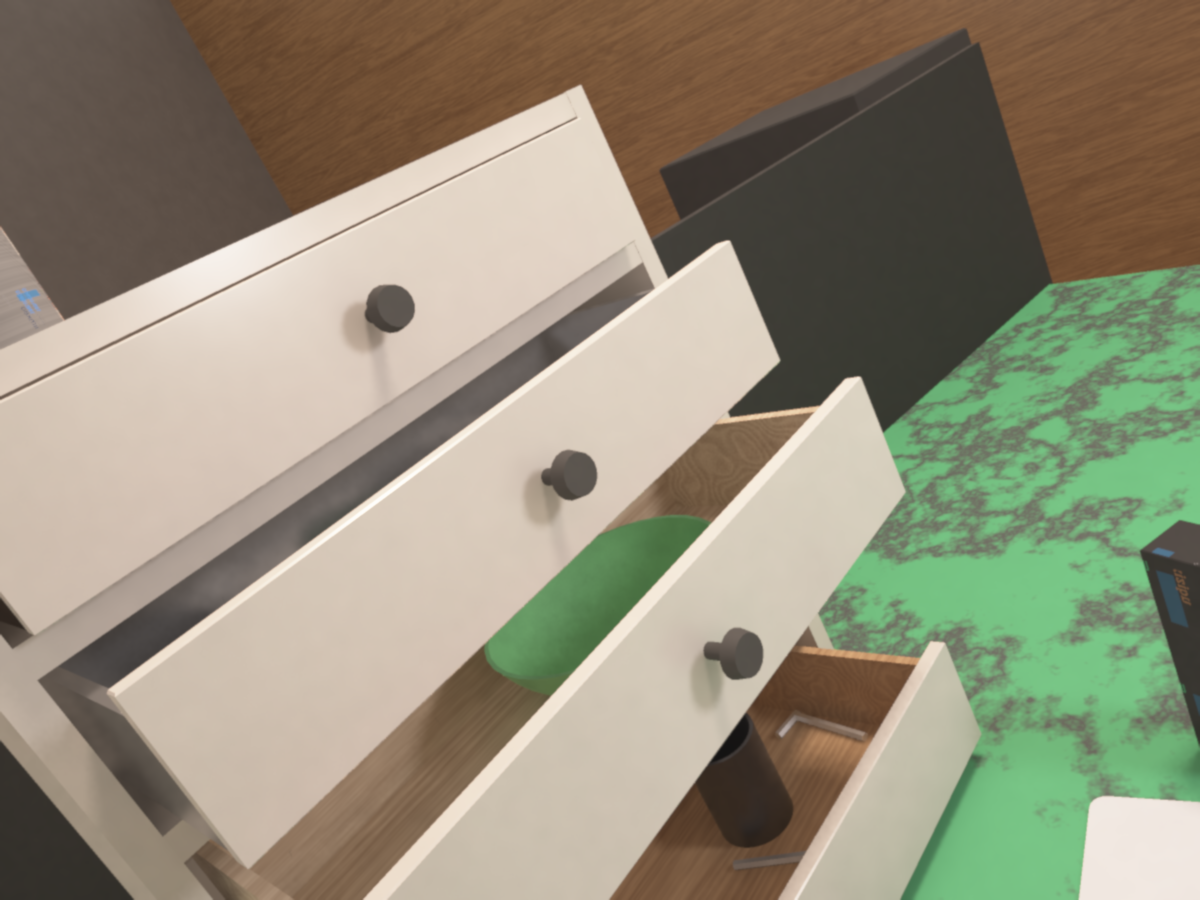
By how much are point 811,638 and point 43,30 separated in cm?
316.3

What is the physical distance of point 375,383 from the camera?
52.7 centimetres

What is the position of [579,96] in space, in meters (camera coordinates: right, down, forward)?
(-0.015, -0.261, 0.670)

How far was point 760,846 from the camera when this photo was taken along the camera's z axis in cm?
73.4

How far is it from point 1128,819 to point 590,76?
286.0 cm

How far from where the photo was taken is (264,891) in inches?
17.03

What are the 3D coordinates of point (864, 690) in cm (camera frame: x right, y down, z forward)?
(22.8, 20.7, 78.1)

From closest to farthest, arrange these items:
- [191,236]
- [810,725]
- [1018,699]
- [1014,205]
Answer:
1. [1018,699]
2. [810,725]
3. [1014,205]
4. [191,236]

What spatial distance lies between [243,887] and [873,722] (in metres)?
0.545

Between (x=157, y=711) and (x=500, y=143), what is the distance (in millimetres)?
418

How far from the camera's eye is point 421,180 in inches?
22.53

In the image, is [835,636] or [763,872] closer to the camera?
[763,872]

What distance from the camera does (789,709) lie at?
0.863 metres

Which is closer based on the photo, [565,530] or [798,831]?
[565,530]

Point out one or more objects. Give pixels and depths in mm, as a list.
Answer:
- hex key (819, 724): 821 mm

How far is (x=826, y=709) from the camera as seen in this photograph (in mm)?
828

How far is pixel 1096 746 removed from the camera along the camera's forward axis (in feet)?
2.301

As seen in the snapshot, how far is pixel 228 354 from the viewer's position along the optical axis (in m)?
0.471
